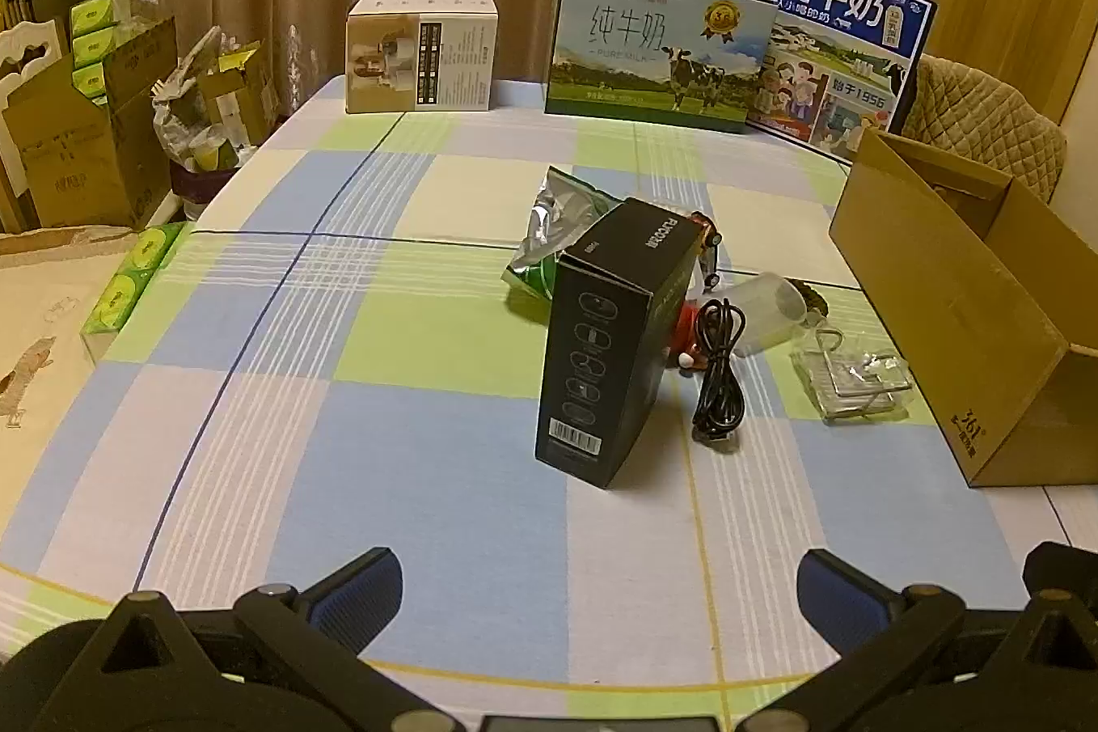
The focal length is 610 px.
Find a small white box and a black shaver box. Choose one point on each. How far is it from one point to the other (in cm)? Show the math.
Small white box: at (420, 54), depth ~ 60.8 cm
Black shaver box: at (609, 348), depth ~ 26.4 cm
Offset across the image ~ 44.8 cm
Depth offset = 60.8 - 26.4 = 34.4 cm
Straight-line distance = sqrt(offset across the image**2 + depth offset**2) = sqrt(44.8**2 + 34.4**2) = 56.5 cm
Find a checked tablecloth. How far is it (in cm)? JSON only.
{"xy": [423, 429], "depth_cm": 33.6}
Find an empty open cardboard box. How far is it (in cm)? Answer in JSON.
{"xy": [1013, 315], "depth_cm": 32.2}
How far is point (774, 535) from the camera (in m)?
0.321
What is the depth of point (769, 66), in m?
0.724
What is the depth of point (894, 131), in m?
0.714
